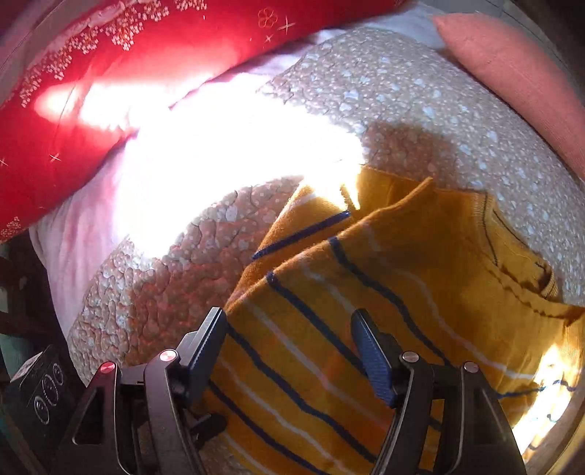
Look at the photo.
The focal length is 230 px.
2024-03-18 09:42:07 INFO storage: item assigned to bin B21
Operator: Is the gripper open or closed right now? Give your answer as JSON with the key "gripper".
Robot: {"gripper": "open"}
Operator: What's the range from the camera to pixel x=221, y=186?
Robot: 7.5 inches.
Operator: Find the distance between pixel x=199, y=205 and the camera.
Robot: 7.5 inches.
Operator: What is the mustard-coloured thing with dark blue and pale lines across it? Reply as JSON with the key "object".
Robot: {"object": "striped garment"}
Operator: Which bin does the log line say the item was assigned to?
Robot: The item was assigned to bin B21.
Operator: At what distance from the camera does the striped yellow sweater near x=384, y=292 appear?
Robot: 5.4 inches.
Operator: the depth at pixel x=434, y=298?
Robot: 5.3 inches.
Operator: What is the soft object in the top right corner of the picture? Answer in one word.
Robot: Pillow
